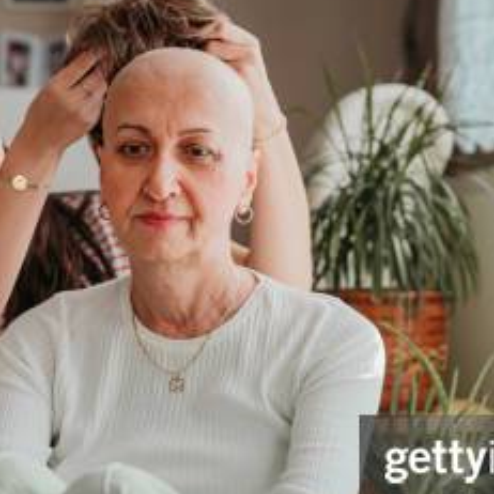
What's the 3D distance the potted plant at [392, 217] to the white knit sweater at [208, 433] (cm)?
162 centimetres

Depth reading at the potted plant at [392, 217] (cm)?
339 centimetres

Looking at this photo, what's the depth of pixel [60, 274] (cm)?
225 centimetres

Say the depth of the necklace with pendant at [161, 366]. In cm, please.
186 centimetres

